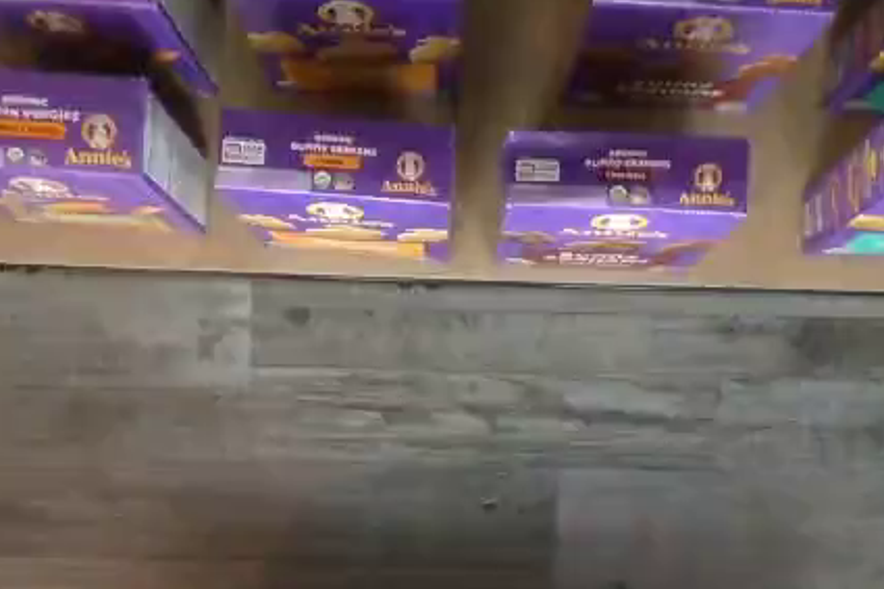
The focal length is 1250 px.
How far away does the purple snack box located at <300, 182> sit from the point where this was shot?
approximately 73.1 cm

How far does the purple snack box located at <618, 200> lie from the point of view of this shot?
approximately 72.7 cm

